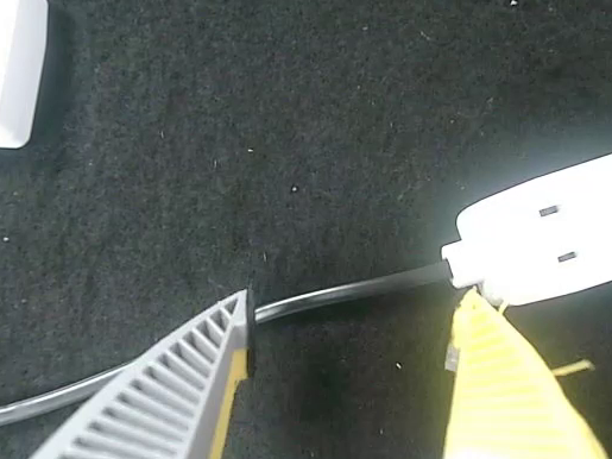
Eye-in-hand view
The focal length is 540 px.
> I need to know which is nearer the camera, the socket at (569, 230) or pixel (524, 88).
socket at (569, 230)
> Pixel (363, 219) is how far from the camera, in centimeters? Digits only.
16
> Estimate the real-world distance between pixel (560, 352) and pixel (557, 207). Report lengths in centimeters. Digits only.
4
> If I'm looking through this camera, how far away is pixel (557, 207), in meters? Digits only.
0.14
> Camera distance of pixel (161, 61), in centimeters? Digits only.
17
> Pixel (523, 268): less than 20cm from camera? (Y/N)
Y.
